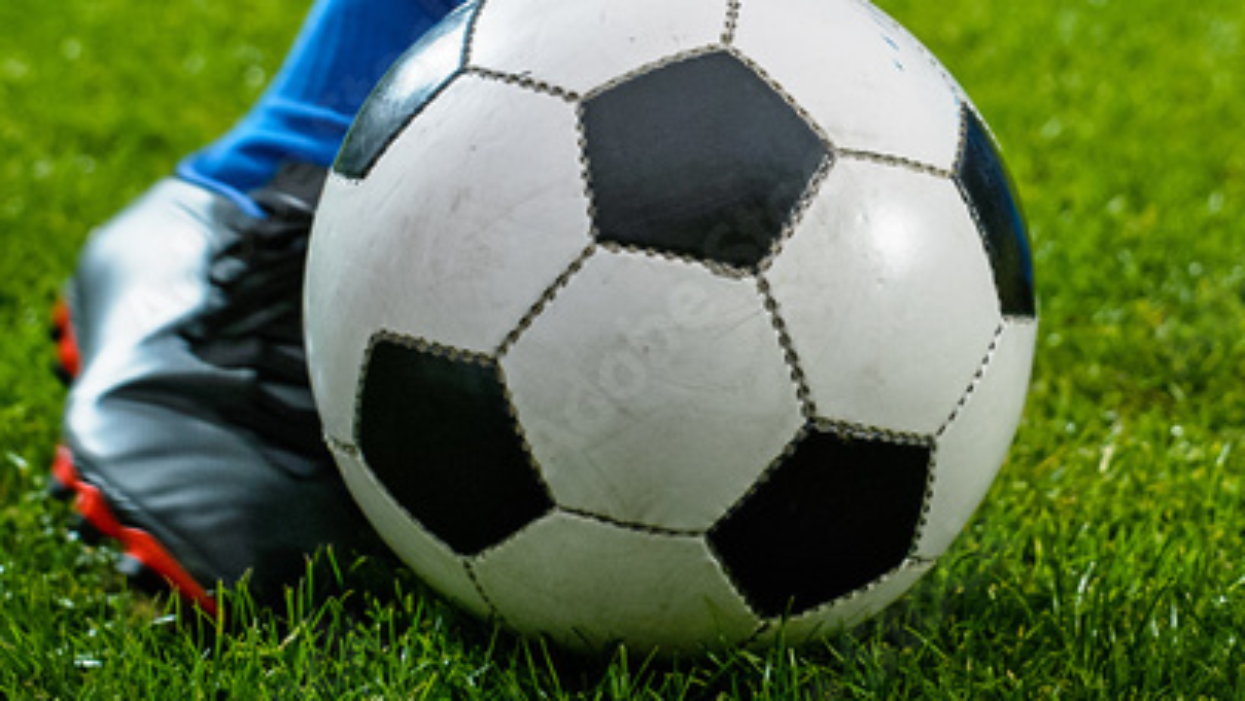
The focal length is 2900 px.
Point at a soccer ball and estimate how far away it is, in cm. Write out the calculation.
Location: (671, 301)
Opposite edges: (313, 251), (1024, 356)
Span in the image = √((1024 - 313)² + (356 - 251)²) = 719 px
Actual span ≈ 21.8 cm
Distance = focal length · actual span / span in the image = 2900 · 21.8 / 719 = 87.9 cm
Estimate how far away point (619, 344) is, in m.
0.855
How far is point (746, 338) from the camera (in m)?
0.857
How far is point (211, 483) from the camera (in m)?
0.950
